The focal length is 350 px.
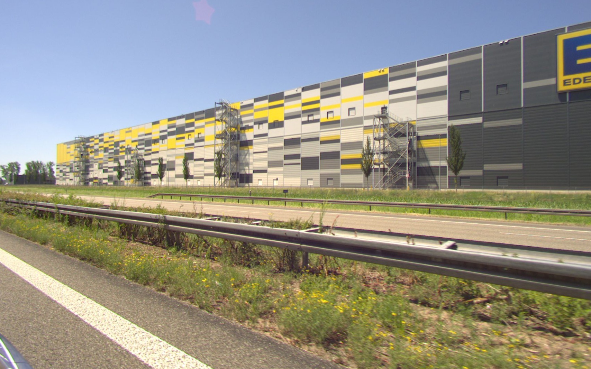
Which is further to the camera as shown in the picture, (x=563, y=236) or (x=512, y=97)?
(x=512, y=97)

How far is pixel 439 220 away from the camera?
18909 millimetres

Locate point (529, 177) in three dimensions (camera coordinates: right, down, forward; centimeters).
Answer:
(4204, -133, 6447)

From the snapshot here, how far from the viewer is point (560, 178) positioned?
61.8 metres

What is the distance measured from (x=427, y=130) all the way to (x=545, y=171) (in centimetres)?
2196

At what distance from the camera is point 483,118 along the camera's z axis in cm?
6894

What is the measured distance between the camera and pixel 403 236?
10987 mm

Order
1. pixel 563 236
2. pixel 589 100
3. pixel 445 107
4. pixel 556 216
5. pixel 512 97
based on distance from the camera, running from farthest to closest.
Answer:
1. pixel 445 107
2. pixel 512 97
3. pixel 589 100
4. pixel 556 216
5. pixel 563 236

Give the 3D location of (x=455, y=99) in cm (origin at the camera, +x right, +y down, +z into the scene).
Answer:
(3273, -1711, 7223)

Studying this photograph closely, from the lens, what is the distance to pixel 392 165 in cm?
7978

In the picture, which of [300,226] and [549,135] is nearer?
[300,226]

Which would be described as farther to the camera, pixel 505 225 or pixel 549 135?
pixel 549 135

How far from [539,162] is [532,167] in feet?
4.42

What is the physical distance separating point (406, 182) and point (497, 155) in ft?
59.8

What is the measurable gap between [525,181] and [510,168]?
330cm

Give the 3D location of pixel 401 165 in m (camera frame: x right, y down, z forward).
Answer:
(23.62, -4.28, 78.53)

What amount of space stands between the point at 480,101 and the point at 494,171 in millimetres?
13601

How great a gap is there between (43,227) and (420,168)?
7473 centimetres

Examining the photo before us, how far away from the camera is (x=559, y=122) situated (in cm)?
6178

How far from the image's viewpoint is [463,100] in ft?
233

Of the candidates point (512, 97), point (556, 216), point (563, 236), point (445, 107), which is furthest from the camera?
point (445, 107)

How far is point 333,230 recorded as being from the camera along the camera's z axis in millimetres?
11986

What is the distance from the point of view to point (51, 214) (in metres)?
13.0
